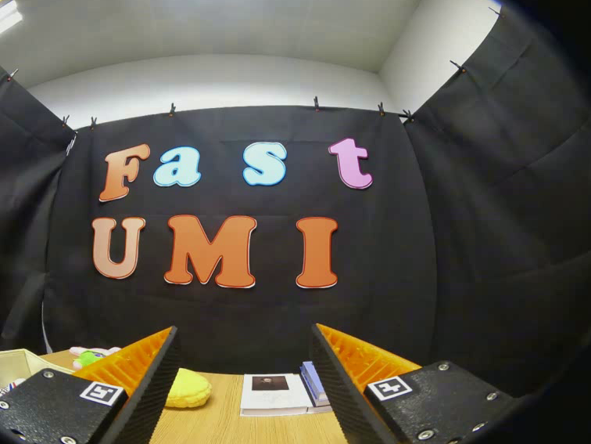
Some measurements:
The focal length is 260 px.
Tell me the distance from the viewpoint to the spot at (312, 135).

1.19 m.

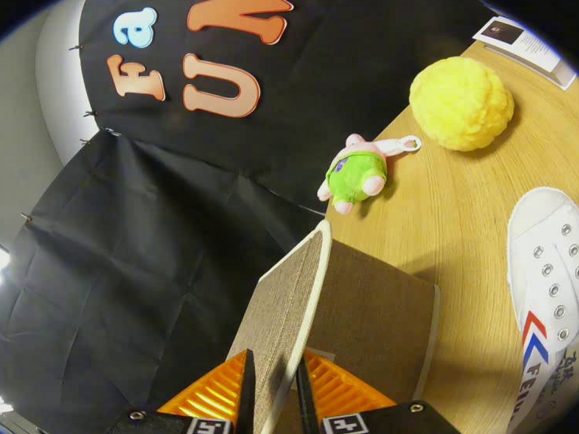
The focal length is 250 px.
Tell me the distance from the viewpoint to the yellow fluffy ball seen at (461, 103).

0.21 m.

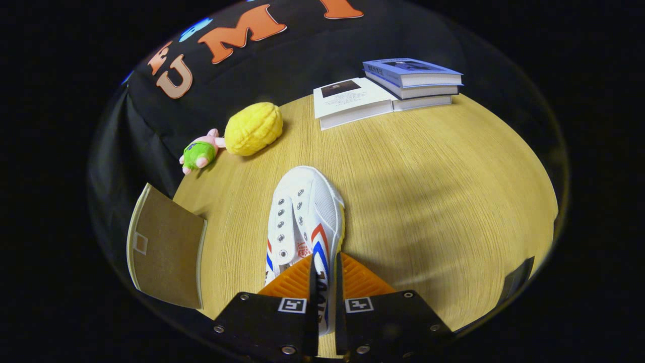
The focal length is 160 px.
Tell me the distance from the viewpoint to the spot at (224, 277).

0.20 m.

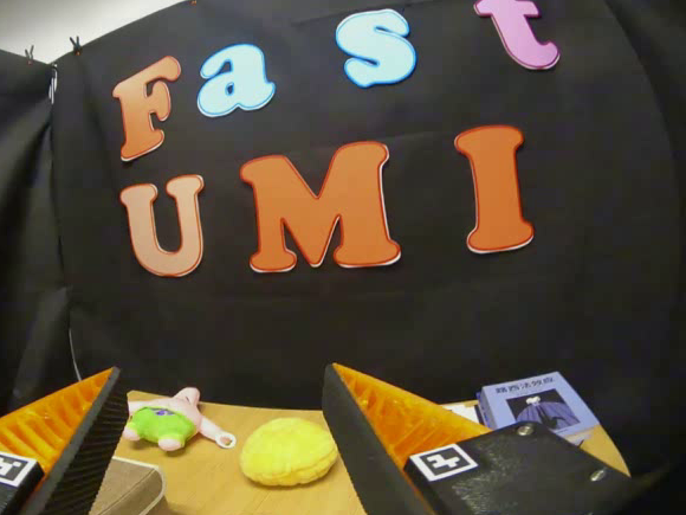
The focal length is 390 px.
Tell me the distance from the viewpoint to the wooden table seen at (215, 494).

0.53 m.

